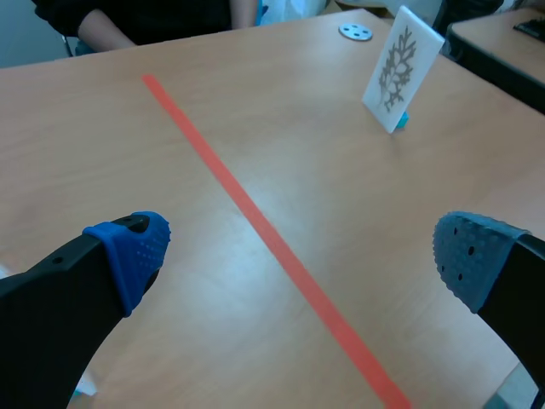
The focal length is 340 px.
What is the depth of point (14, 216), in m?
0.340
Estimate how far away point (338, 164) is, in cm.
44.2
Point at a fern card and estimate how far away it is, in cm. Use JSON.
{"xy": [413, 44], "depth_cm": 43.3}
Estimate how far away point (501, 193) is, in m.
0.446
